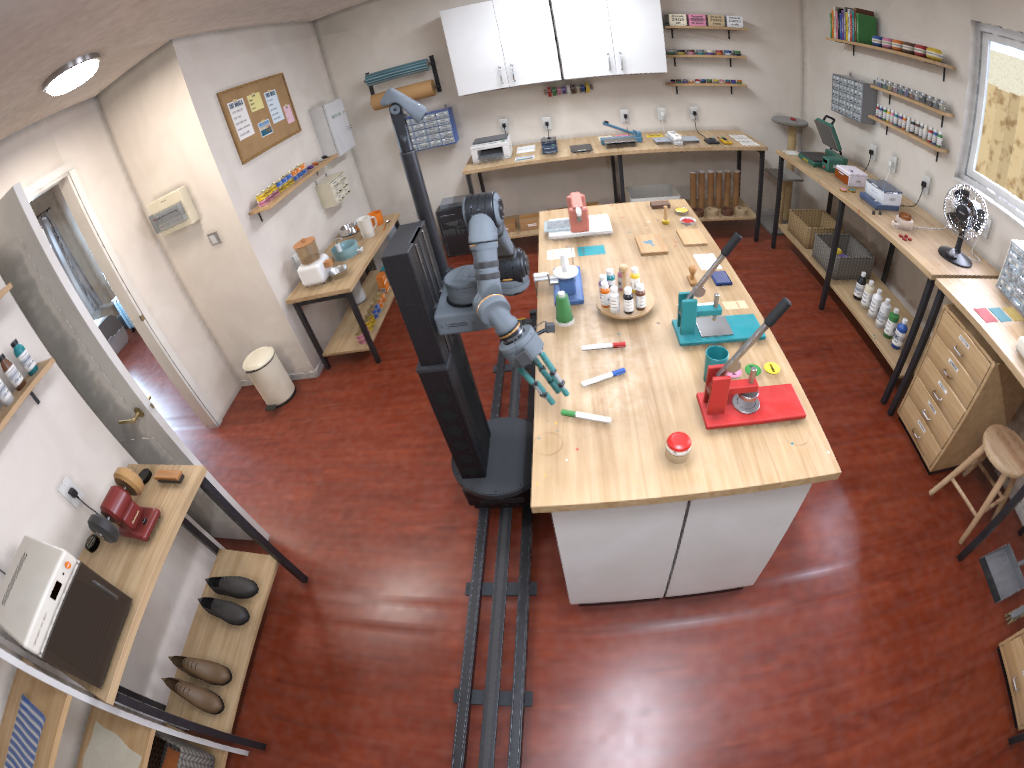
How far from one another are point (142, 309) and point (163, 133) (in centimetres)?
108.9

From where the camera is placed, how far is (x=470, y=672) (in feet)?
4.960

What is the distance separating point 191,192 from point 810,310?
4057 mm

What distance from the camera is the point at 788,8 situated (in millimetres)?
2504

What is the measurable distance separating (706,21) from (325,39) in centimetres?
313.3

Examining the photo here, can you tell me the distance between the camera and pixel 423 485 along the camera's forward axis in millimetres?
2271

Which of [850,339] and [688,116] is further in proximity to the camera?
[688,116]

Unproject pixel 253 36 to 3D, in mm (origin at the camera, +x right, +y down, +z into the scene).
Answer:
(-1743, -2344, 2185)

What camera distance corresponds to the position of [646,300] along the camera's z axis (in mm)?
1580

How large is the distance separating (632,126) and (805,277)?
6.230 ft

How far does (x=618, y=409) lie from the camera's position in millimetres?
1264

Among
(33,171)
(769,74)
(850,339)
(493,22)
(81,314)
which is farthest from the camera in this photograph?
(769,74)

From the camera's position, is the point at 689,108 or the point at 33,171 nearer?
the point at 33,171

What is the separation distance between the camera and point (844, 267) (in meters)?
2.502

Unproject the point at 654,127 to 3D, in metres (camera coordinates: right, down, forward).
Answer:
(1.223, -2.201, 3.460)

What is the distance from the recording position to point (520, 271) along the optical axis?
1.304 meters

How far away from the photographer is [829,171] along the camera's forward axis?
7.934 feet

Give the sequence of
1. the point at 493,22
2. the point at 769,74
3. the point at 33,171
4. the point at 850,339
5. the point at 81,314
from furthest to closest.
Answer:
the point at 769,74
the point at 493,22
the point at 850,339
the point at 33,171
the point at 81,314

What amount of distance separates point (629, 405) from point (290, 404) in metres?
2.504

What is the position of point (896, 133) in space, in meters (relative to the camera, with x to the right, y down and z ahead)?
(2.510, -1.635, 1.993)

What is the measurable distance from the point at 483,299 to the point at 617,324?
2.049 feet

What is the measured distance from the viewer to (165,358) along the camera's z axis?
2483 mm
